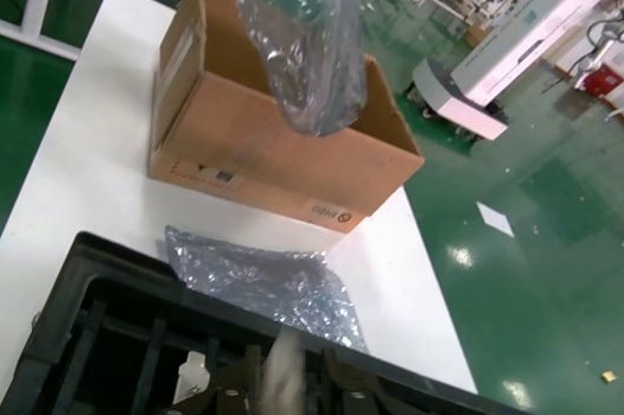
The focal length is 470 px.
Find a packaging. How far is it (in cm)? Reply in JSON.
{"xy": [218, 117], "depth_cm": 50.5}
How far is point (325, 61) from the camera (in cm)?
34.3
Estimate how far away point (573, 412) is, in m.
1.990
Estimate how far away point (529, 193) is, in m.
3.497
